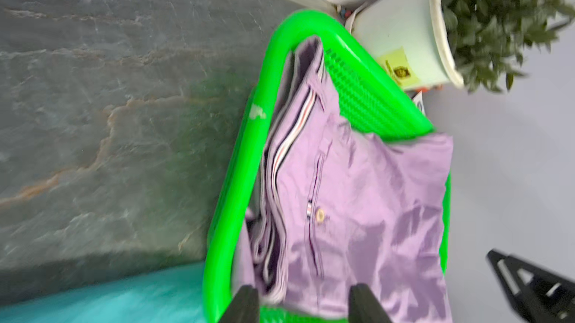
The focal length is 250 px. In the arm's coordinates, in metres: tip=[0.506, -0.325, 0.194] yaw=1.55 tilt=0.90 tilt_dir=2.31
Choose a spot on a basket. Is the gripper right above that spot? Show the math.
Basket: pixel (237, 187)
Going straight down, the gripper lands at: (212, 255)
Gap right in the picture: about 0.014 m
Gap up in the picture: about 0.038 m
Picture right, in the arm's axes = (cos(yaw), sin(yaw)) = (cos(1.55), sin(1.55)) = (0.021, 1.000)
Picture up, in the arm's axes = (-sin(yaw), cos(yaw)) = (-1.000, 0.021)
Move = gap right * picture right + gap up * picture up = 0.014 * (0.021, 1.000) + 0.038 * (-1.000, 0.021) = (-0.038, 0.015) m
New position = tip + move = (0.506, -0.325) + (-0.038, 0.015) = (0.468, -0.310) m
Length of the move = sqrt((-0.038)^2 + 0.015^2) = 0.041 m
Lined up (within 0.02 m)? 0.041 >= 0.02, so no
